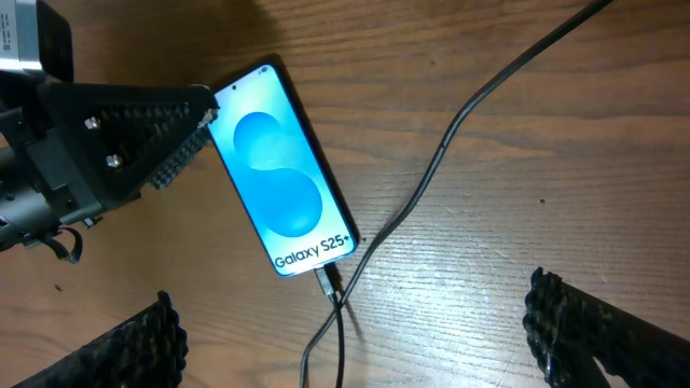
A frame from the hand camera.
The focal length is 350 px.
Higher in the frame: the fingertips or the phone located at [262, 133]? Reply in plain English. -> The phone located at [262, 133] is higher in the frame.
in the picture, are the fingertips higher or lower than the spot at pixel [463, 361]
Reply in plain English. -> In the picture, the fingertips appear higher than the spot at pixel [463, 361].
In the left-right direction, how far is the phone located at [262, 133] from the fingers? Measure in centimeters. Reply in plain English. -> 6.2 centimetres to the left to line up with the phone.
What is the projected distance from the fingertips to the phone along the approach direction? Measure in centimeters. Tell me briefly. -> The phone: 19.0 centimetres.
